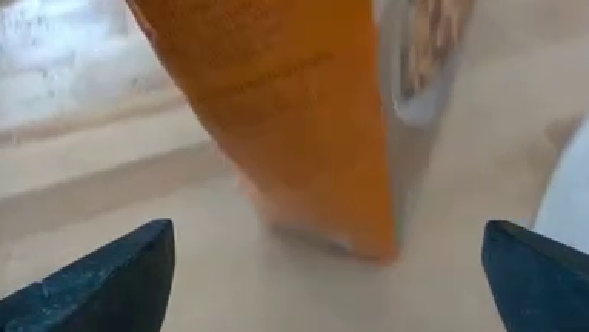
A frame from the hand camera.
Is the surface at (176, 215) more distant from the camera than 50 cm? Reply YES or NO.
NO
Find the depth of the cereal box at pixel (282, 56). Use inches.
That's 4.2 in.
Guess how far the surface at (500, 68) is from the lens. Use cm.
It's roughly 26.8 cm from the lens.
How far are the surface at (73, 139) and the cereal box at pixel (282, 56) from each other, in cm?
I'd say 20.2 cm.
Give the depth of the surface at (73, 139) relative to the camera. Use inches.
Somewhere near 10.6 in.
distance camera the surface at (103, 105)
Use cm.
That's 27.8 cm.
